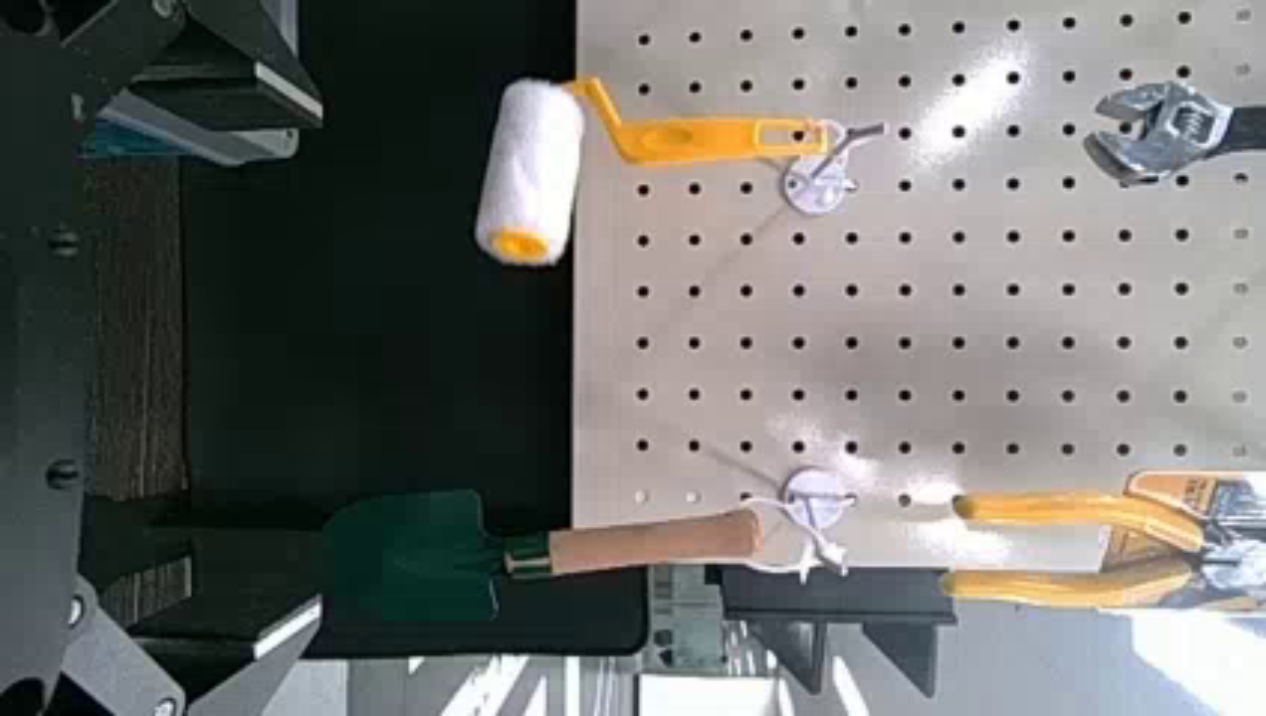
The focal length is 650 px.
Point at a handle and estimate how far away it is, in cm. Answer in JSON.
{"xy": [1058, 508], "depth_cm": 25.6}
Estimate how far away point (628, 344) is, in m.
0.366
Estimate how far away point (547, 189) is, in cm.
29.2
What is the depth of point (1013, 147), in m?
0.349
